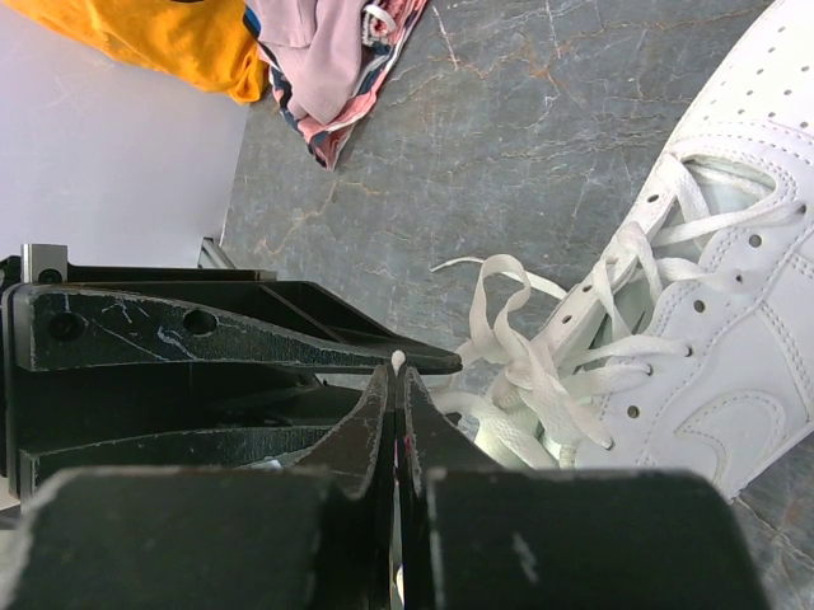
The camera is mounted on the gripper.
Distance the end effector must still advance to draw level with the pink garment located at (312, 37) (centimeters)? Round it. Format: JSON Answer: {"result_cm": 39}
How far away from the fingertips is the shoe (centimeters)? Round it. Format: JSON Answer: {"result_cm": 9}
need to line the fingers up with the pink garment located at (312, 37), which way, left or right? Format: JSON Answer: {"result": "left"}
